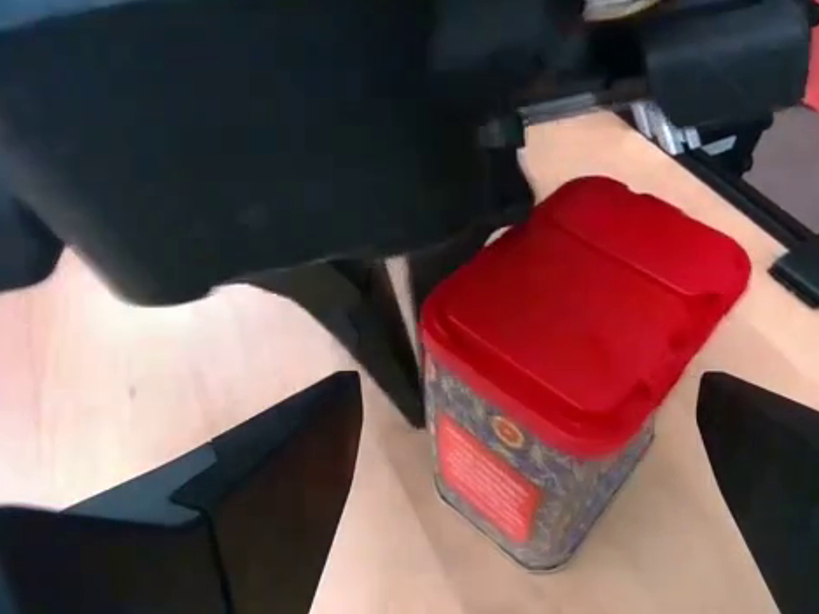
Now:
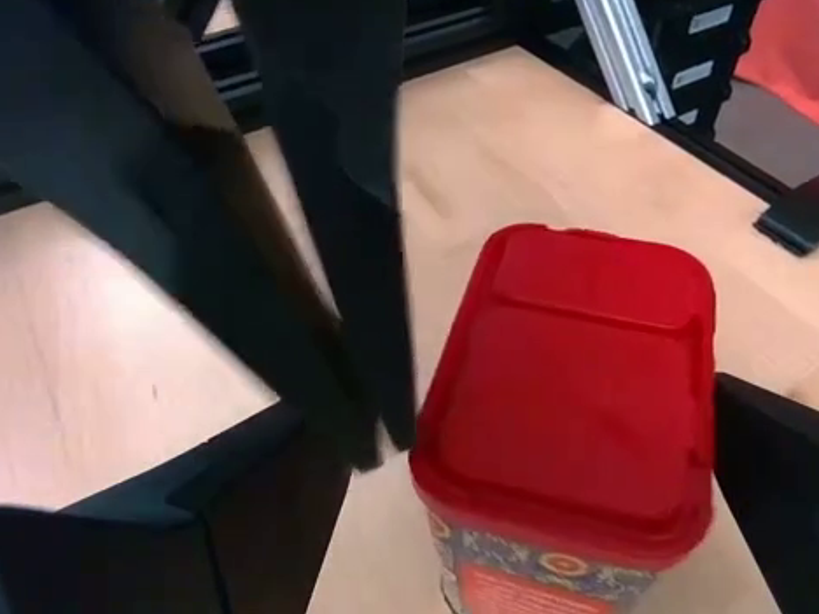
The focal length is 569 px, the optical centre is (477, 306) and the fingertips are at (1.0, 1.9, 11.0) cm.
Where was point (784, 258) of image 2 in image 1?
[795, 307]
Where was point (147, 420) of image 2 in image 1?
[121, 420]
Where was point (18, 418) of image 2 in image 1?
[2, 411]
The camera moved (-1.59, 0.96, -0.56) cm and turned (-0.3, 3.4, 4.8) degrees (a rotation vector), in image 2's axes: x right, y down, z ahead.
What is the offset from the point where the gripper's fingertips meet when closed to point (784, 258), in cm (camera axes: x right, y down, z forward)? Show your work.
In image 1: (795, 307)
Lens distortion: small
With the camera's turn undone = (795, 307) rotated by (0.3, -3.4, -4.8) degrees = (751, 280)
Parallax in x = 751 - 784 = -33 px
Pixels from centre = 751 - 477 = 274 px
Depth = (focal length * move right - pixels from centre * move ahead) / parallax = (569 * (-1.59) - 274 * (-0.56)) / (-33) = (-904.71 - (-153.44)) / (-33) = -751.27 / (-33) = 22.8 cm
Right of the camera = (x - centre x) * depth / focal length = (784 - 477) * 22.8 / 569 = 12.3 cm
Down from the camera = (y - centre y) * depth / focal length = (258 - 306) * 22.8 / 569 = -1.9 cm
From the fingertips = (right, down, depth) - fingertips = (12.3, -1.9, 22.8) - (1.0, 1.9, 11.0) = (11.3, -3.8, 11.8) cm
If I closed now, would that point be between the fingertips? no
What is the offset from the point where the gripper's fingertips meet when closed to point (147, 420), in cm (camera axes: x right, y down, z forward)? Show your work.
In image 1: (121, 420)
Lens distortion: small
With the camera's turn undone = (121, 420) rotated by (0.3, -3.4, -4.8) degrees = (84, 453)
Parallax in x = 84 - 147 = -63 px
Pixels from centre = 84 - 477 = -393 px
Depth = (focal length * move right - pixels from centre * move ahead) / parallax = (569 * (-1.59) - (-393) * (-0.56)) / (-63) = (-904.71 - 220.08) / (-63) = -1124.79 / (-63) = 17.9 cm
Right of the camera = (x - centre x) * depth / focal length = (147 - 477) * 17.9 / 569 = -10.4 cm
Down from the camera = (y - centre y) * depth / focal length = (420 - 306) * 17.9 / 569 = 3.6 cm
From the fingertips = (right, down, depth) - fingertips = (-10.4, 3.6, 17.9) - (1.0, 1.9, 11.0) = (-11.4, 1.7, 6.9) cm
If I closed now, would that point be between the fingertips? no
